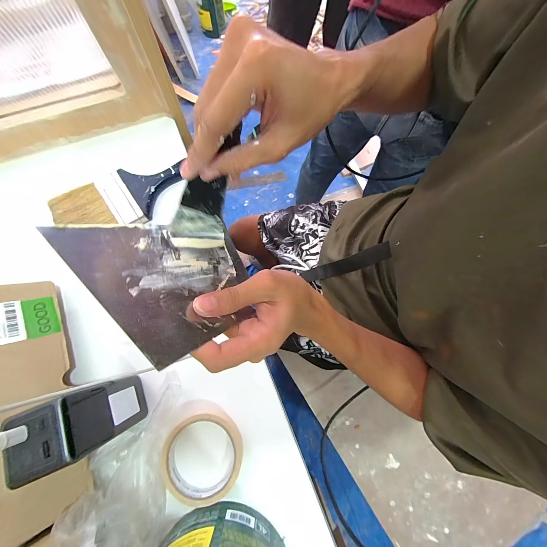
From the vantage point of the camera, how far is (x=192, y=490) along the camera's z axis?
282mm

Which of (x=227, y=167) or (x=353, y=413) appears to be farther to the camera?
(x=353, y=413)

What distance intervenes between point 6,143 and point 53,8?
0.23 m

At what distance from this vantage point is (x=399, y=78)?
25.0 cm

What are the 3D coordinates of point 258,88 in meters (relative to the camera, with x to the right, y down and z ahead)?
(-0.009, -0.109, 0.142)

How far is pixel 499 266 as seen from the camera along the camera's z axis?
7.90 inches

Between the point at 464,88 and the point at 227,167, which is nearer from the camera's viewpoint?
the point at 227,167

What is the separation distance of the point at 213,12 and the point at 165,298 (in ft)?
6.90

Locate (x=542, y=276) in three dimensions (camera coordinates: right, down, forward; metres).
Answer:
(0.191, 0.002, 0.171)

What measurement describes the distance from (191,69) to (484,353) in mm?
1947

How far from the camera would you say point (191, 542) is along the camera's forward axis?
0.23 m

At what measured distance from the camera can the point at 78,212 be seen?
354mm

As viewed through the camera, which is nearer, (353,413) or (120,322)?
(120,322)

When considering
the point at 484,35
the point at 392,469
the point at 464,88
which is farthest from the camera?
the point at 392,469

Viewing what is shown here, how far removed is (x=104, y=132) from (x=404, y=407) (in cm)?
61.6

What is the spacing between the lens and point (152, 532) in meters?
0.26

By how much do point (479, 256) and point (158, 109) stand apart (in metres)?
0.50

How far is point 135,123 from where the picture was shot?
1.368 feet

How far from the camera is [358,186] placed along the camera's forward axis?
1324 mm

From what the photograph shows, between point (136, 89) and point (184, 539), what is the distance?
0.58m

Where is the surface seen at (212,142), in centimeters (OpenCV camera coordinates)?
(-4.0, -8.7, 16.0)

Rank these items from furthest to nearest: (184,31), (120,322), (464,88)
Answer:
(184,31)
(464,88)
(120,322)

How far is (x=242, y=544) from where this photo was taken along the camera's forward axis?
0.765 feet
